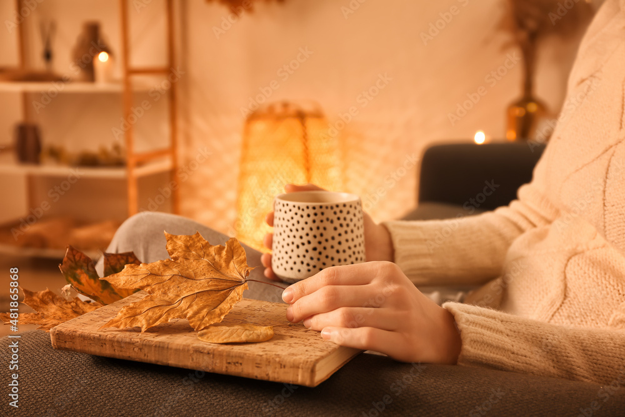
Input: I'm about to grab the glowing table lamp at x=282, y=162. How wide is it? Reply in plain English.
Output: Somewhere near 26.2 cm.
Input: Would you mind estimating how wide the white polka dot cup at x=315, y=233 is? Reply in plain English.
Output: Somewhere near 8.4 cm.
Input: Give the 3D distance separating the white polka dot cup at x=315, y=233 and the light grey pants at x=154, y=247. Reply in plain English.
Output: The distance is about 18.5 cm.
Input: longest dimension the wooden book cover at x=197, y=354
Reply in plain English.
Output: Approximately 25.6 cm.
